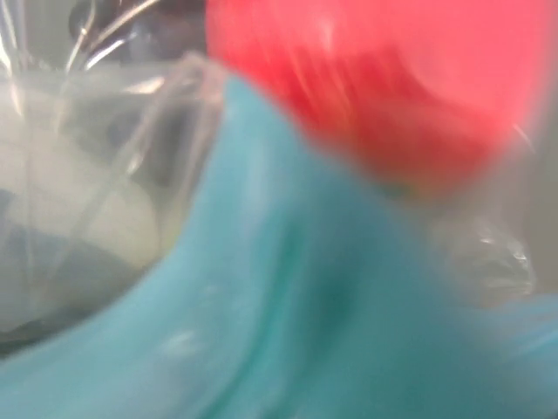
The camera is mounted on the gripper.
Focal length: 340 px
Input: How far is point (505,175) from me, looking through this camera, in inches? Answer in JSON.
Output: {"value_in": 6.8}
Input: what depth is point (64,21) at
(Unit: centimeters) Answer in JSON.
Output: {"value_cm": 19.7}
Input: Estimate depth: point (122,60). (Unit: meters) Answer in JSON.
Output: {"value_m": 0.197}
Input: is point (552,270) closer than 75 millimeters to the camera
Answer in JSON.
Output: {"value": false}
